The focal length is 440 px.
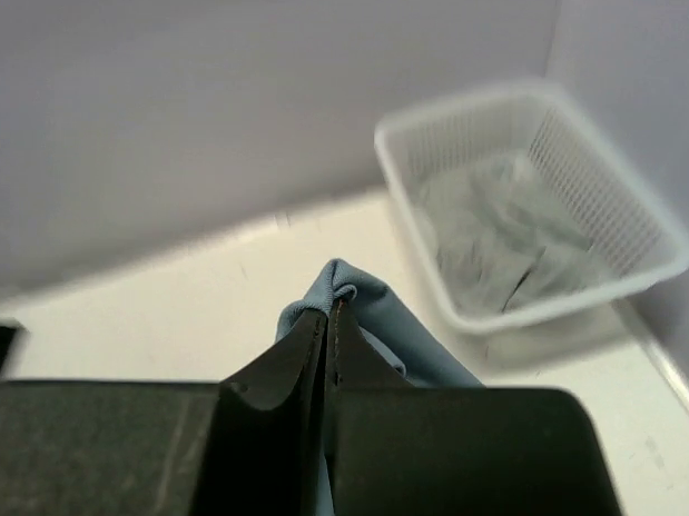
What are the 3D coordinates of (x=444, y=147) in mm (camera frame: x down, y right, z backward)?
(-166, 151, -653)

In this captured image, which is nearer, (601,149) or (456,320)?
(456,320)

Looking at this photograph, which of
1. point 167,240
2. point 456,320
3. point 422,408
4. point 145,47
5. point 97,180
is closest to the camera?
point 422,408

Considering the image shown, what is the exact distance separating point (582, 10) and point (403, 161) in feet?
0.919

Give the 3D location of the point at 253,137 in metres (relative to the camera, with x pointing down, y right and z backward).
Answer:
(-0.164, -0.124, -0.594)

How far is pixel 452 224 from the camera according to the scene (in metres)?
0.612

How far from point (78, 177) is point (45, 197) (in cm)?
6.1

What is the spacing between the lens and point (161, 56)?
19.15 inches

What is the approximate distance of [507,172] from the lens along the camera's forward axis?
0.658 m

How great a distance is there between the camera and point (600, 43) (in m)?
0.492

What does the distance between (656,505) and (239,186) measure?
617mm

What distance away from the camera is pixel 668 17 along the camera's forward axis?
39.6 centimetres

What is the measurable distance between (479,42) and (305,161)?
0.926 feet

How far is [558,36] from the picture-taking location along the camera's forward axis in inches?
22.18

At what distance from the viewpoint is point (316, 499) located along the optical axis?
3.18 inches

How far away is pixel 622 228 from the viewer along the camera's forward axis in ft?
1.674

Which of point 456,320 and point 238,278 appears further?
point 238,278

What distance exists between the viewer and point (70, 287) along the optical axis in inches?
27.47

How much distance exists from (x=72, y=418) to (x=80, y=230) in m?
0.728

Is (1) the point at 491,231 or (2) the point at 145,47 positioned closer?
(2) the point at 145,47

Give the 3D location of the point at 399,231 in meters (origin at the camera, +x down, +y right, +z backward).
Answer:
(-0.038, 0.080, -0.638)

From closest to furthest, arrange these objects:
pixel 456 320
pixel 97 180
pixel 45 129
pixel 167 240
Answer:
pixel 456 320
pixel 45 129
pixel 97 180
pixel 167 240

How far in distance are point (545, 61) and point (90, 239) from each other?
0.720 metres
